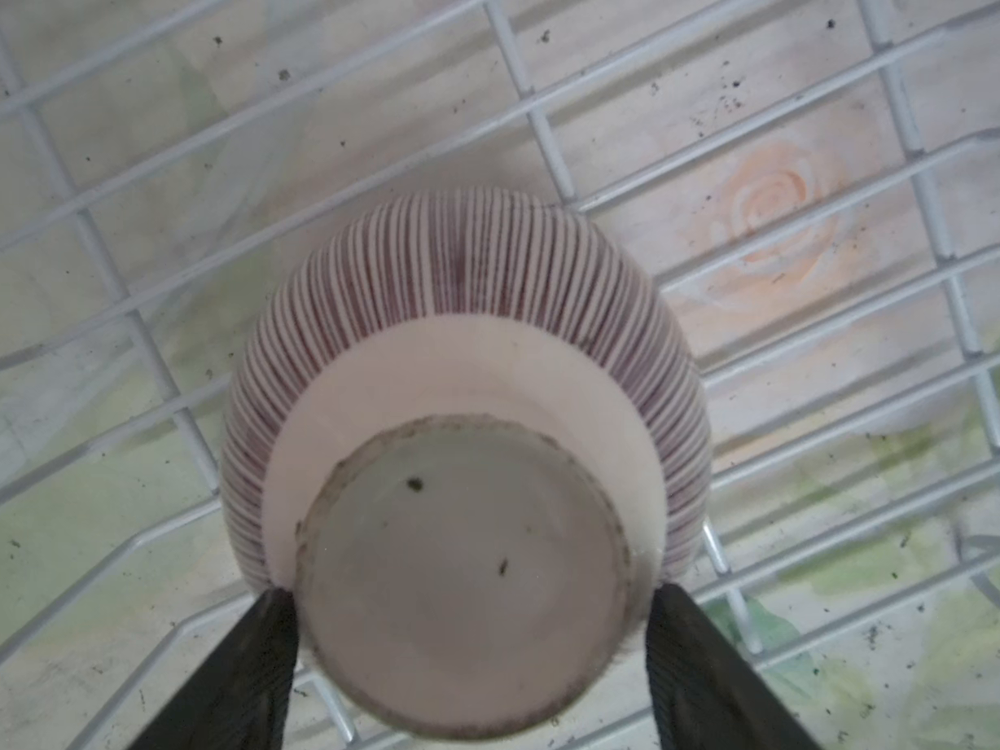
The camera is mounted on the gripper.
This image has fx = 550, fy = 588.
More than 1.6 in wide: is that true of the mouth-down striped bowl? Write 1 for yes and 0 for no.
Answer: 1
